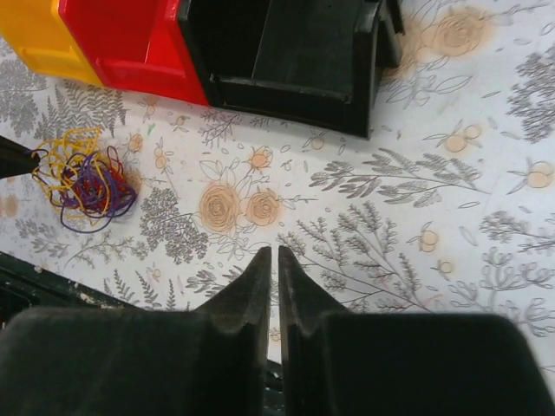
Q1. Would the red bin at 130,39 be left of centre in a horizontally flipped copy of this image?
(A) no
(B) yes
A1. (A)

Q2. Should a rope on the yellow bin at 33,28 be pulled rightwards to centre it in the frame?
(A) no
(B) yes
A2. (B)

